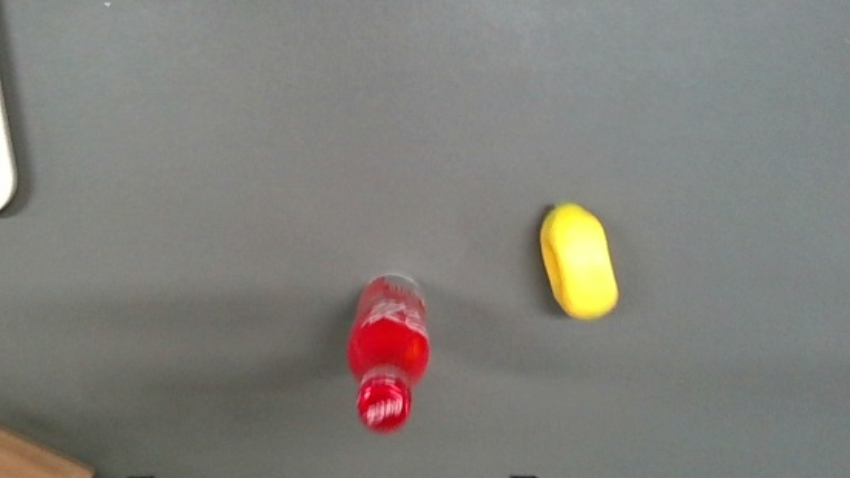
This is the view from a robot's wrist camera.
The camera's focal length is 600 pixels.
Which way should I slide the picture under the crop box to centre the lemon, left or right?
left

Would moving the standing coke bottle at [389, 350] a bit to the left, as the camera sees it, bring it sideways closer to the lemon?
no

